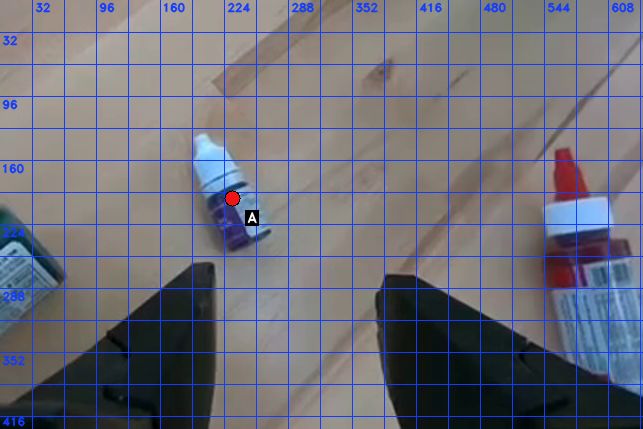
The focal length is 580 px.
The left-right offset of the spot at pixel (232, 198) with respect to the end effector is 1.8 cm left.
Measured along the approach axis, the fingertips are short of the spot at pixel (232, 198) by 11.5 cm.
